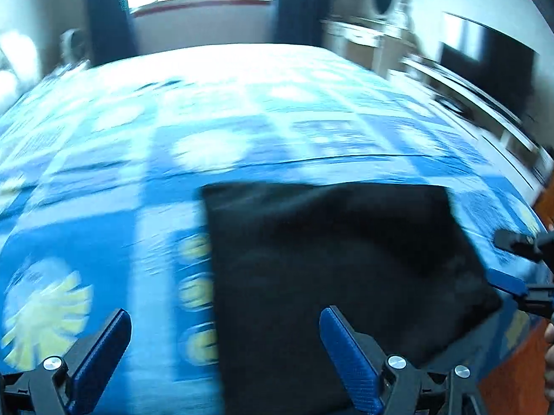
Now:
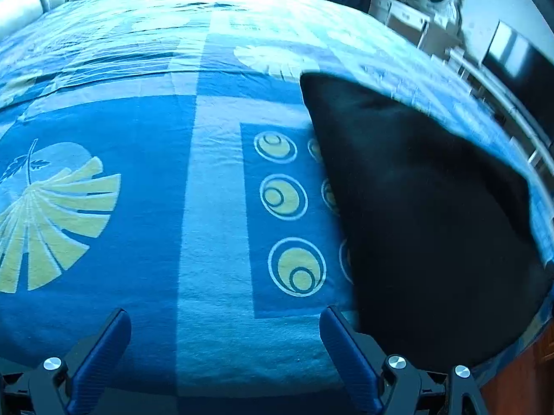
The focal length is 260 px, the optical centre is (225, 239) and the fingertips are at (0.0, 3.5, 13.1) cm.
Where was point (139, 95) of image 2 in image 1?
[97, 214]
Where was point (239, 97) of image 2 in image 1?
[171, 204]
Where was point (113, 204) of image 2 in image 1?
[90, 308]
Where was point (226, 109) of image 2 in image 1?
[161, 218]
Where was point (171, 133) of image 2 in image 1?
[120, 250]
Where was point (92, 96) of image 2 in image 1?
[64, 215]
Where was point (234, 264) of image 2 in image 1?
[162, 346]
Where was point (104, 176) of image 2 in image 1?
[82, 287]
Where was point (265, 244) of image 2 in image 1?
[181, 331]
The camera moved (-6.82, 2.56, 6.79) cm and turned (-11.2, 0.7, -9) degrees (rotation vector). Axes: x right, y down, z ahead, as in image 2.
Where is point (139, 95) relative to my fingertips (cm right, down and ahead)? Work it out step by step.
In image 1: (97, 214)
Lens distortion: too large to triangulate
Estimated depth ≈ 21.5 cm
Right of the camera ≈ -8.3 cm
Down from the camera ≈ -14.1 cm
Offset = (right, down, depth) - fingertips = (-8.3, -14.1, 21.5) - (0.0, 3.5, 13.1) = (-8.3, -17.6, 8.4) cm
Between the fingers? no
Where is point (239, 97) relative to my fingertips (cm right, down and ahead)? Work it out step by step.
In image 1: (171, 204)
Lens distortion: noticeable, but triangulation still works here
Corrected for the turn = (171, 204) rotated by (11.2, -0.7, 9) degrees = (175, 141)
Parallax in x = 175 - 239 = -64 px
Pixels from centre = 175 - 225 = -50 px
Depth = (focal length * move right - pixels from centre * move ahead) / parallax = (260 * (-6.82) - (-50) * 6.79) / (-64) = (-1773.2 - (-339.5)) / (-64) = -1433.7 / (-64) = 22.4 cm
Right of the camera ≈ 1.4 cm
Down from the camera ≈ -13.8 cm
Offset = (right, down, depth) - fingertips = (1.4, -13.8, 22.4) - (0.0, 3.5, 13.1) = (1.4, -17.3, 9.3) cm
Between the fingers? no
